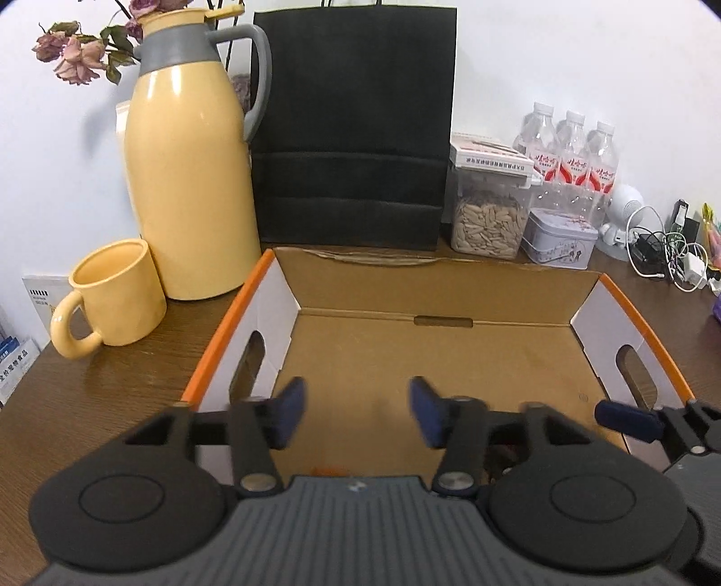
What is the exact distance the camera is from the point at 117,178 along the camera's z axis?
524mm

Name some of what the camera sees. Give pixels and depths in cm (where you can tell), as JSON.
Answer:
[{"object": "black paper bag", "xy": [356, 126], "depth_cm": 37.3}, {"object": "seed jar", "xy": [489, 212], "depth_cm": 40.0}, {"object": "tin", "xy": [561, 241], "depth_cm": 40.4}, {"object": "orange leaf", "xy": [329, 470]}, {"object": "yellow thermos jug", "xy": [189, 180], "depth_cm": 27.6}, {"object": "yellow mug", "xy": [113, 298], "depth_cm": 25.3}]

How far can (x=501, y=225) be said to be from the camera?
0.41m

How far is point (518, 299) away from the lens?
0.977 feet

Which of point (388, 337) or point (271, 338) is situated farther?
point (388, 337)

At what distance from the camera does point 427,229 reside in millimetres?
432

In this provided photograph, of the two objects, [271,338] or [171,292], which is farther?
[171,292]

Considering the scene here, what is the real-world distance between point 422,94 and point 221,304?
1.088 feet

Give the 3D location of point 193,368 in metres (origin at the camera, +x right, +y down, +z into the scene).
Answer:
(-0.144, 0.059, 0.264)

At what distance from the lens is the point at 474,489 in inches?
2.21

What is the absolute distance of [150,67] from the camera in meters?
0.22

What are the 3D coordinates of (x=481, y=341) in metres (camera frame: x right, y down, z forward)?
(0.115, 0.038, 0.299)

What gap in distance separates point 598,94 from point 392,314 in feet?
1.70

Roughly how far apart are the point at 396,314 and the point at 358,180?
0.19 m

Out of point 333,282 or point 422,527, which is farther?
point 333,282

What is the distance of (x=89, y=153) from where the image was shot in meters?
0.49

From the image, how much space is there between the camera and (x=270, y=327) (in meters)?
0.26

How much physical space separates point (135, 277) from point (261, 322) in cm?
14.5
